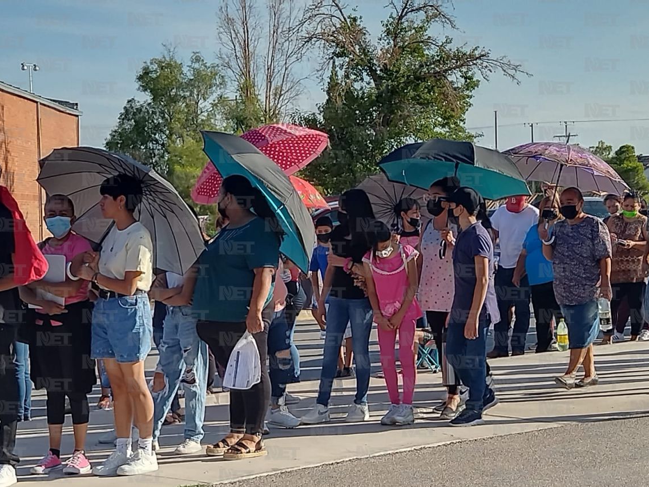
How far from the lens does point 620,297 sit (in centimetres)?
1170

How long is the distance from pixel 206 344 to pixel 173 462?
0.88m

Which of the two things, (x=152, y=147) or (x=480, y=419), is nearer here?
(x=480, y=419)

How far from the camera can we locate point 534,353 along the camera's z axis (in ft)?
35.2

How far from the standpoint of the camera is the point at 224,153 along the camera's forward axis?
5.59 m

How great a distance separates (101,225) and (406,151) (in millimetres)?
3354

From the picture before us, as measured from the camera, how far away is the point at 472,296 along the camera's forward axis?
22.6 feet

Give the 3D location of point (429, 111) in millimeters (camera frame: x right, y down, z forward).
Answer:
(2417, -3036, 19531)

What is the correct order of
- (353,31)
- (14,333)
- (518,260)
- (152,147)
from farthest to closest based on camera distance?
(152,147) > (353,31) > (518,260) > (14,333)

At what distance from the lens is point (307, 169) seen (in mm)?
21090

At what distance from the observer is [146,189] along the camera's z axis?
5.72 meters

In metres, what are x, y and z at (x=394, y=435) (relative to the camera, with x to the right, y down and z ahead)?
(0.56, 1.53, 6.77)

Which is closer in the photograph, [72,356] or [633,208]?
[72,356]

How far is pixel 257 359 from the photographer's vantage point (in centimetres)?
577

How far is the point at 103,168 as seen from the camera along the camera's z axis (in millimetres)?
5895

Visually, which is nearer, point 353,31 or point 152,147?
point 353,31

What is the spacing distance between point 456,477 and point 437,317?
101 inches

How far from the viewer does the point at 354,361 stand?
7330mm

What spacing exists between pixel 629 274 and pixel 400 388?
473cm

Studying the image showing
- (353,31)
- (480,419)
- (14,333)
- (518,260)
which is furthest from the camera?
(353,31)

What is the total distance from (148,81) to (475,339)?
1417 inches

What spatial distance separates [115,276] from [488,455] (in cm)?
294

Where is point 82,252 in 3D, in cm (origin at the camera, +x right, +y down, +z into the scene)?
(-164, 6, 570)
